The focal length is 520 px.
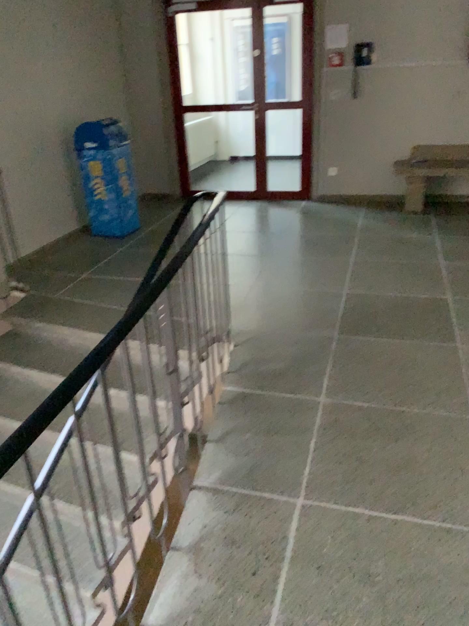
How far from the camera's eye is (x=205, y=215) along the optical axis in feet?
9.35

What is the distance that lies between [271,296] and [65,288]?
162 centimetres

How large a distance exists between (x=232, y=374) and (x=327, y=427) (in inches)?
26.4

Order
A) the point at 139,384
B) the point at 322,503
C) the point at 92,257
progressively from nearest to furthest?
1. the point at 322,503
2. the point at 139,384
3. the point at 92,257

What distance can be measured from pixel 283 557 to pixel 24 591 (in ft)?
5.32

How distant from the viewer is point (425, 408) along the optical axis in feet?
8.07

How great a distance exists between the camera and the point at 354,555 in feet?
5.76

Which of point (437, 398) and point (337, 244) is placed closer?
point (437, 398)

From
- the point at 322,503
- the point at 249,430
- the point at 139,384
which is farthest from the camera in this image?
the point at 139,384

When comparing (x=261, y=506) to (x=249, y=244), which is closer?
(x=261, y=506)

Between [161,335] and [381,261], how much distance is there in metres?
2.21

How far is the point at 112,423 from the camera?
2.90 m

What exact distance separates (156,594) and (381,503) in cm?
87

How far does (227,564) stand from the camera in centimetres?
175

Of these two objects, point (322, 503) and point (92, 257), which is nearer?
point (322, 503)

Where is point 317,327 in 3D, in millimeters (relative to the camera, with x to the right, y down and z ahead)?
(526, 134, 3248)

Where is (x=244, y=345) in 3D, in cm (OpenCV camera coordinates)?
(6, 23, 312)

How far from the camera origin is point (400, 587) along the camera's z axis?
164 centimetres

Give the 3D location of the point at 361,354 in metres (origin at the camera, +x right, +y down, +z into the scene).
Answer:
(0.72, 0.27, 2.93)

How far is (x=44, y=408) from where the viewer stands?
0.86m

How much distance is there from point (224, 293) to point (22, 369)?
1.47 meters

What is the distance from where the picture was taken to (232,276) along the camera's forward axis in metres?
4.11

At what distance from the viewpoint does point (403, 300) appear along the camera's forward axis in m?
3.52
